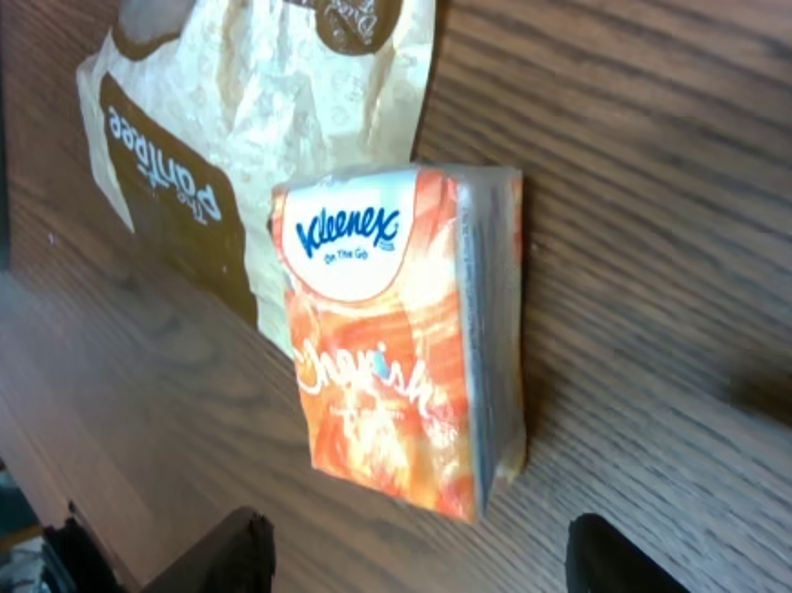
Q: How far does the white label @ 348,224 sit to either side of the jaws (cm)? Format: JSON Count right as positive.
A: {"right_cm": -1.7}
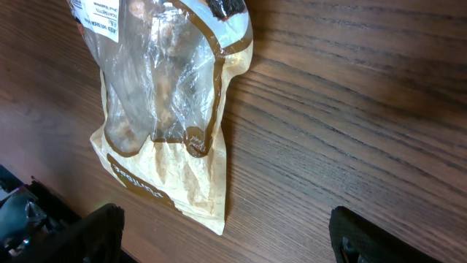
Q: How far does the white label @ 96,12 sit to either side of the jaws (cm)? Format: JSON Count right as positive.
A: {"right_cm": -8.1}
